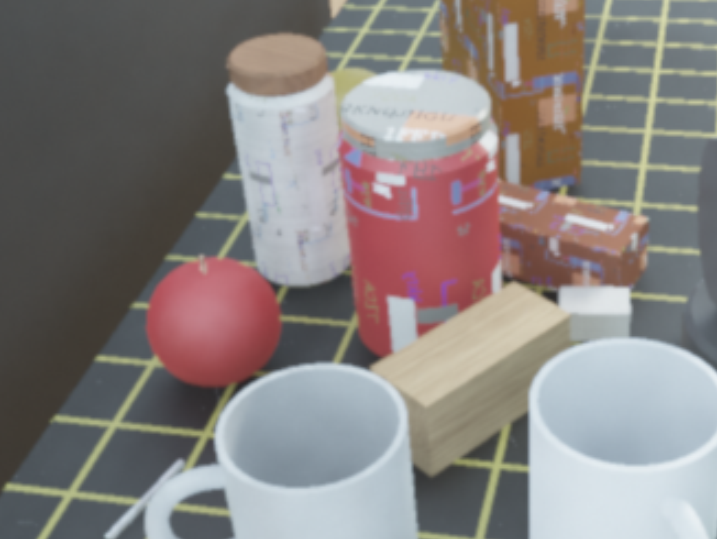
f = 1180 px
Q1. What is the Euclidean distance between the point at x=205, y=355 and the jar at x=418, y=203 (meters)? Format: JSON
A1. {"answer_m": 0.140}

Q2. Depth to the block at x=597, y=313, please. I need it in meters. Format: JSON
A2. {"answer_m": 0.663}

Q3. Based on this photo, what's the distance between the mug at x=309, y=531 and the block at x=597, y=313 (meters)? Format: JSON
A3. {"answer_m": 0.244}

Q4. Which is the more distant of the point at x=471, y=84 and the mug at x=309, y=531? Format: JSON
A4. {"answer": "point at x=471, y=84"}

